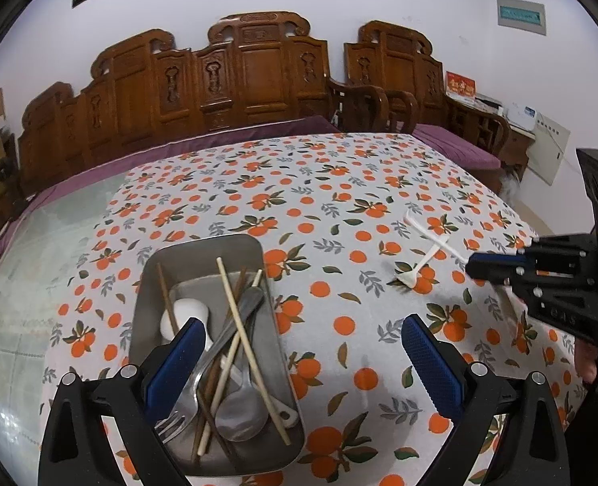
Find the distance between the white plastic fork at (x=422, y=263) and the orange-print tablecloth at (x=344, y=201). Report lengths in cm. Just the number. 16.0
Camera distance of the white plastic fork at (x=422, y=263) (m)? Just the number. 0.279
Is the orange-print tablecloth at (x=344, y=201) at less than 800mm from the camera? Yes.
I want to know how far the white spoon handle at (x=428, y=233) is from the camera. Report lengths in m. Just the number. 0.322
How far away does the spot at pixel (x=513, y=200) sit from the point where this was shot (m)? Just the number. 1.242
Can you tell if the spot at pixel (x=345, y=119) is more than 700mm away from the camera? Yes.
